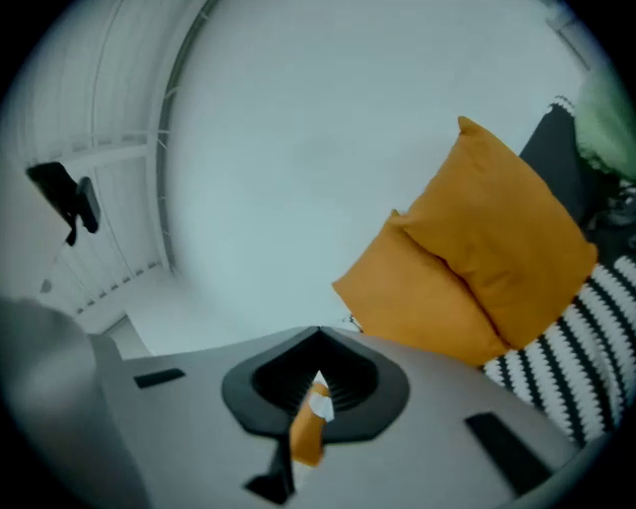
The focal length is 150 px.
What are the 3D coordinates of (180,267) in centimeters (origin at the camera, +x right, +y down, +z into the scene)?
(-168.6, 16.6, 151.1)

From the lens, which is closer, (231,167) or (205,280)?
(231,167)

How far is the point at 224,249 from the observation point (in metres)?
1.014

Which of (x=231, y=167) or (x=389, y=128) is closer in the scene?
(x=389, y=128)

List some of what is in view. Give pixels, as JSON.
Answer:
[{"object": "backrest", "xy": [482, 260]}]

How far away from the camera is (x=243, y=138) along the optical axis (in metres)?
0.599

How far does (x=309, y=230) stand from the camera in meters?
0.681

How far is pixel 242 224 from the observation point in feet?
2.750

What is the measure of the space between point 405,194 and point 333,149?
30.1 centimetres

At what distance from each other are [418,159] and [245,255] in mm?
1010

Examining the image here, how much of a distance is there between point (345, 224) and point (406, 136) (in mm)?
383

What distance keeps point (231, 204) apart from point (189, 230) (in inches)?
28.27

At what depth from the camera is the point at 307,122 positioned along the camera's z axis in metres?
0.475

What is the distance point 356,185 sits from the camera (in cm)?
51.5

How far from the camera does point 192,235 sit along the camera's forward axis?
113.4cm

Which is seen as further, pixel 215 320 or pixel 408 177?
pixel 215 320

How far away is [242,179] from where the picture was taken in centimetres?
70.7

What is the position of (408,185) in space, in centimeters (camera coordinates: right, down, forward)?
(30.3, -23.0, 44.0)
